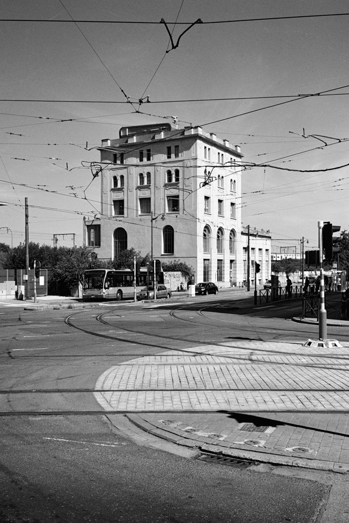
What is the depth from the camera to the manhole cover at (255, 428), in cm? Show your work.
Edges: (242, 426), (266, 430)
Physical size across the view ≈ 31.4 cm
Apparent size = √((266 − 242)² + (430 − 426)²) = 24 px
Focal length ≈ 510 px
Distance from the camera = focal length × physical size ÷ apparent size = 510 × 31.4 ÷ 24 = 667.2 cm
